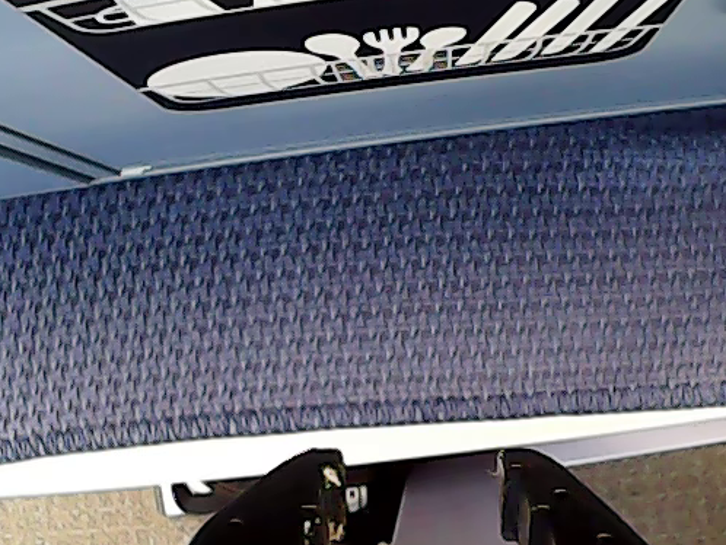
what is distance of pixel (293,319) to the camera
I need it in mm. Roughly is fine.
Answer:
~275 millimetres.
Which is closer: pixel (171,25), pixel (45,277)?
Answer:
Pixel (171,25).
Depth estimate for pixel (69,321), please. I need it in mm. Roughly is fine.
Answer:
~279 millimetres.
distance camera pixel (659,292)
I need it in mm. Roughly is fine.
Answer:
~269 millimetres.
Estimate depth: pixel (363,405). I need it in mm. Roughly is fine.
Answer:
~276 millimetres.
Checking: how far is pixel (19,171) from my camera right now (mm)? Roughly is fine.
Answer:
~257 millimetres.
